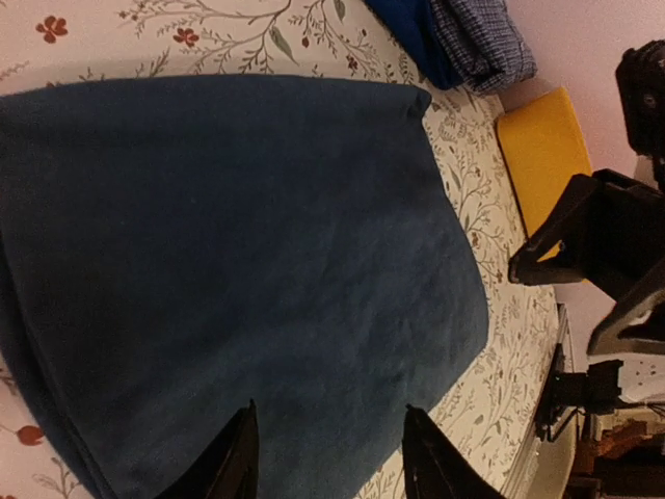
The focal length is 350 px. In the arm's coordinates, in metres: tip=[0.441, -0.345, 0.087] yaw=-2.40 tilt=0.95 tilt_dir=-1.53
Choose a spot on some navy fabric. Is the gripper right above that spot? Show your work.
Navy fabric: at (407, 18)
Going straight down, the gripper lands at: (238, 393)
Offset right in the image ~ 0.148 m
Offset up in the image ~ 0.311 m
Image right, in the arm's axes = (cos(yaw), sin(yaw)) = (cos(-2.40), sin(-2.40)) = (-0.737, -0.675)
Image up, in the arm's axes = (-sin(yaw), cos(yaw)) = (0.675, -0.737)
Move = offset right * image right + offset up * image up = 0.148 * (-0.737, -0.675) + 0.311 * (0.675, -0.737) = (0.101, -0.329) m
Goal = tip + move = (0.441, -0.345) + (0.101, -0.329) = (0.542, -0.674) m
Length of the move = sqrt(0.101**2 + (-0.329)**2) = 0.344 m
Lined up (within 0.02 m)? 0.344 >= 0.02, so no
